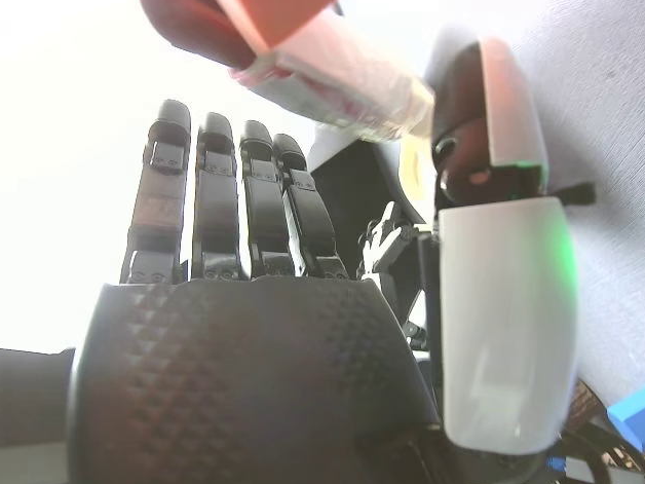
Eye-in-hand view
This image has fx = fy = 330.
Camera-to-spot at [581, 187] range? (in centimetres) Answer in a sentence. I'd estimate 16.7 centimeters.
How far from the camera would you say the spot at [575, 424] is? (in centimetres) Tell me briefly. Depth: 33.0 centimeters.
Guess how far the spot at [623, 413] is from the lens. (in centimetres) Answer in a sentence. The spot at [623, 413] sits about 19.5 centimeters away.
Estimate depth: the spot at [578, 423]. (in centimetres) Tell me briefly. Roughly 33.0 centimeters.
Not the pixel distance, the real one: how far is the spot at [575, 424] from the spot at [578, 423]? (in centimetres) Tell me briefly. Somewhere around 0.3 centimeters.
